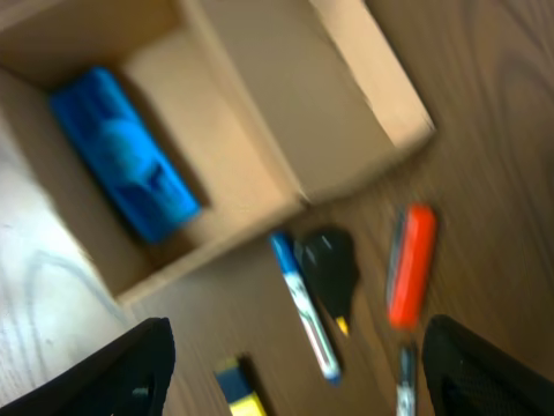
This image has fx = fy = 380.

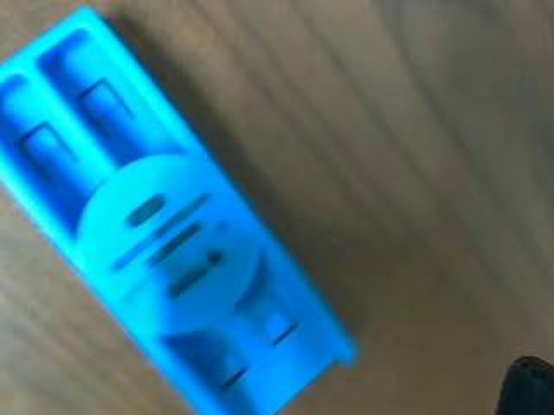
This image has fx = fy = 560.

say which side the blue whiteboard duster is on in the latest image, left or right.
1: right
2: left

2

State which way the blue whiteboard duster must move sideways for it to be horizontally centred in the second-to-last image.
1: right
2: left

1

